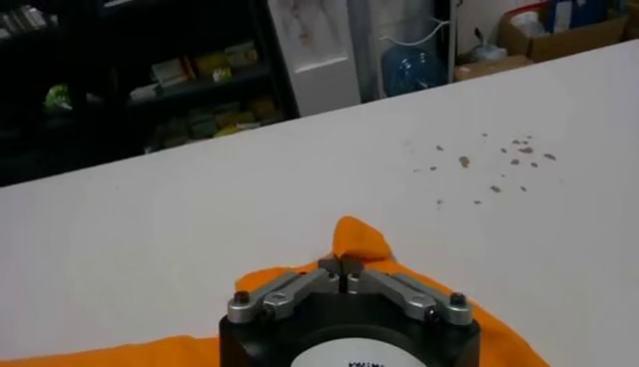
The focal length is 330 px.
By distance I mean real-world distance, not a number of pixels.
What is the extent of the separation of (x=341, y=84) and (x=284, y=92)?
0.920 ft

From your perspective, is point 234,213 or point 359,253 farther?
point 234,213

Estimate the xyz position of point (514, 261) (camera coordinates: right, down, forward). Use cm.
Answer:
(13.1, 5.3, 22.1)

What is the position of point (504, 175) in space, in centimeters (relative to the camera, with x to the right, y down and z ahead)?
(15.6, -0.8, 28.0)

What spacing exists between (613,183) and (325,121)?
28.3 cm

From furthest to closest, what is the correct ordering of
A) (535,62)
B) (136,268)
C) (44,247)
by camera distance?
(535,62) > (44,247) > (136,268)

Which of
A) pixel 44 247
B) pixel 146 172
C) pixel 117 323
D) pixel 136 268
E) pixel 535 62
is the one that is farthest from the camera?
pixel 535 62

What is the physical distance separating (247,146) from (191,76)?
1448mm

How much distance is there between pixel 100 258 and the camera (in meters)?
0.315

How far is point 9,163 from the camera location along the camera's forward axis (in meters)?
0.909

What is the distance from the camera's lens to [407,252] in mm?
245

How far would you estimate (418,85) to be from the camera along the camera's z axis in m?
1.475

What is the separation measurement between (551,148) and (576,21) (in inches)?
68.02

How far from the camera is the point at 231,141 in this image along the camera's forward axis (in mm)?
425

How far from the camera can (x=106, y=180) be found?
42.4 centimetres

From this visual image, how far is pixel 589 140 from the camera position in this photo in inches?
11.33

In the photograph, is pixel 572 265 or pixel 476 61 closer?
pixel 572 265

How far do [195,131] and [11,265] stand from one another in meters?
1.540

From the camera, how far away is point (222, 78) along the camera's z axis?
1497 millimetres

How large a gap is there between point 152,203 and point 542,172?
388 mm

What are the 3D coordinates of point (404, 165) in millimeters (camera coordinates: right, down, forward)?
(79, -19, 319)

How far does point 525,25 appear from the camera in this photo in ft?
5.142

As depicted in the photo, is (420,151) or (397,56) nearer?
(420,151)
